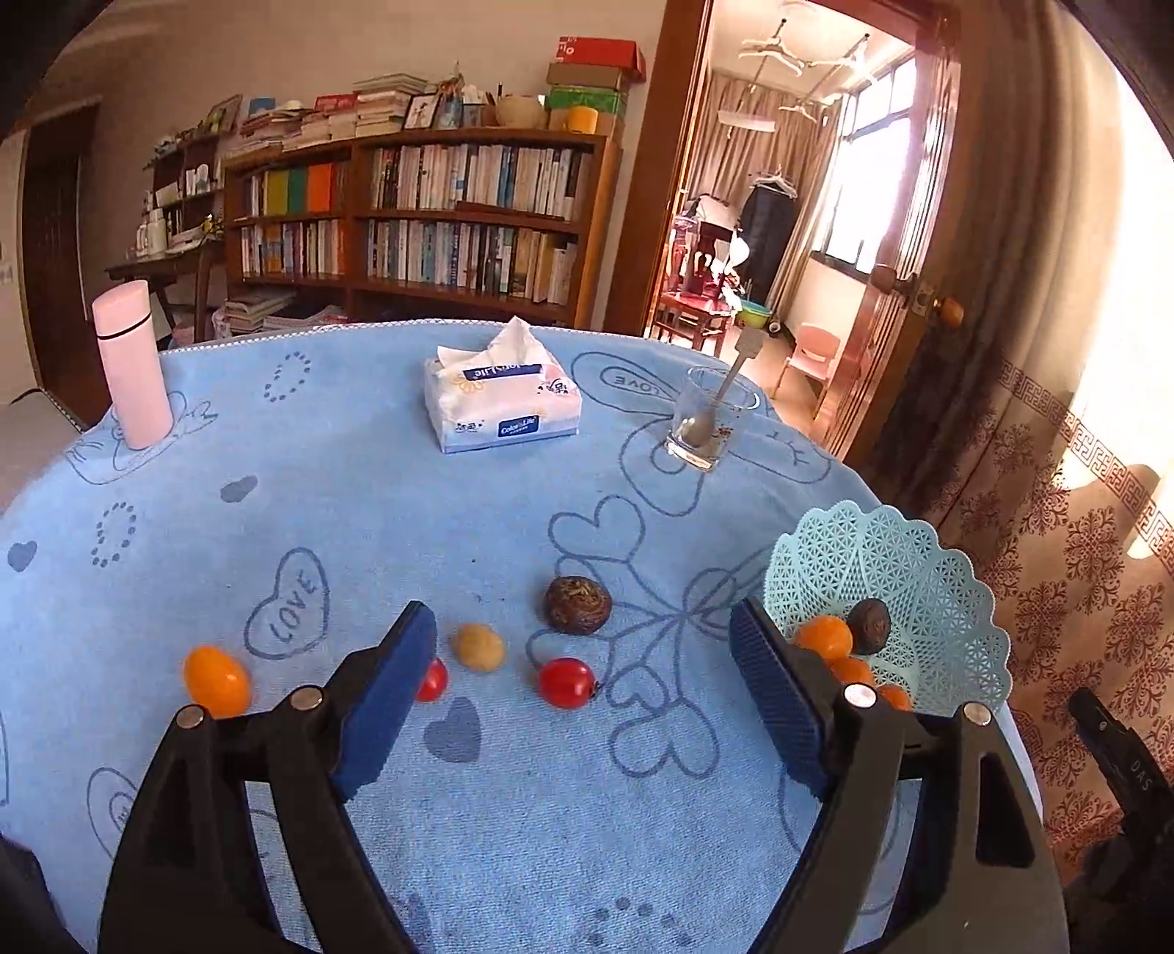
Suppose wrapping paper unrolled sideways across the frame reached the orange @ (825,634) first and the small brown-yellow fruit @ (478,647) second. Which edge, right or left, did it start at?
Answer:
right
Which side edge of the image is the mint lattice basket @ (845,555) close to, left or right?
Answer:
right
Suppose a pointer is wrongly resting on the small brown-yellow fruit @ (478,647) instead of the orange @ (825,634). To fix it, should it slide left or right in the picture?
Answer:
right
